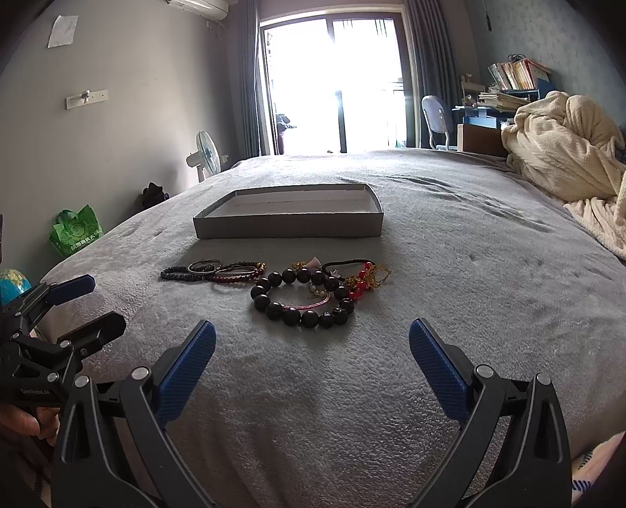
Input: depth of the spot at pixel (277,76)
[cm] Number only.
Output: 248.0
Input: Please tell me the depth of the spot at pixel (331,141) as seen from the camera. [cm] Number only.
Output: 280.0
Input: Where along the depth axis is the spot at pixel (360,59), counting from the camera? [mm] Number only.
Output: 2060
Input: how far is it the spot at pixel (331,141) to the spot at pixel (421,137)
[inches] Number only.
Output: 45.8
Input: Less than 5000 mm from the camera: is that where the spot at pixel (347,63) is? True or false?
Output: true
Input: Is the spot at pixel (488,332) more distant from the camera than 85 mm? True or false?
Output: true
